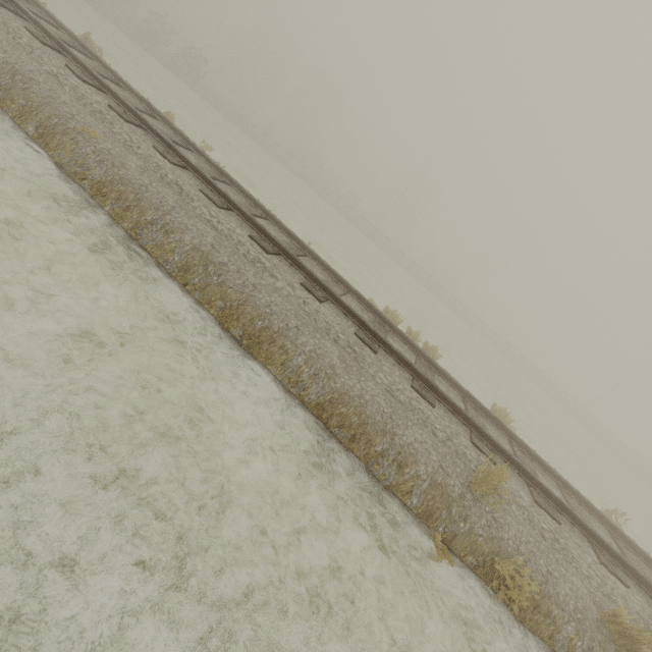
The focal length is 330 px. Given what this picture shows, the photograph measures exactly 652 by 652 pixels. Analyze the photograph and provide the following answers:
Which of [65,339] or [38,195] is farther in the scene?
[38,195]

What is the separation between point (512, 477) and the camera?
19.2 ft

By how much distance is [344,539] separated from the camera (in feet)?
13.5

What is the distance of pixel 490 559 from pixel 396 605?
145 centimetres

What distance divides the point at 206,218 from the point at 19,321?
132 inches

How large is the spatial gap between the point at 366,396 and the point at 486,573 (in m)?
2.76

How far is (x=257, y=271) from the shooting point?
18.9 feet

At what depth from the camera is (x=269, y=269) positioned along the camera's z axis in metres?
5.98

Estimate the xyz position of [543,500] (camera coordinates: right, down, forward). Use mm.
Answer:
(3891, 3126, 5832)

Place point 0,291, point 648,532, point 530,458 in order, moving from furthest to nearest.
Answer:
point 648,532 > point 530,458 > point 0,291

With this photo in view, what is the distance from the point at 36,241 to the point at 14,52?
475 centimetres

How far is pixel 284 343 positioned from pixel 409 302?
18.9 metres

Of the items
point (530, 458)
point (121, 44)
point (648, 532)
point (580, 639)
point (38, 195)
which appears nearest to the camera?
point (580, 639)

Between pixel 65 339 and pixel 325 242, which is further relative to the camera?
pixel 325 242

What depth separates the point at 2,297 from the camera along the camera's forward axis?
11.8 feet

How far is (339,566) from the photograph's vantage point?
3.80m

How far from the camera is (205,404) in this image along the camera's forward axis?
4.31m

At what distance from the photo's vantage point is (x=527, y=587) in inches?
151

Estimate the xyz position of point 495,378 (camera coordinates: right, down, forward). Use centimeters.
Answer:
(1131, 350, 2173)

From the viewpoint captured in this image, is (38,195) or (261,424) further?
(38,195)

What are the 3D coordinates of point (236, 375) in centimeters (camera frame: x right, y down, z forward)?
(-127, 71, 465)

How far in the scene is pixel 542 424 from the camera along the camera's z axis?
20016mm
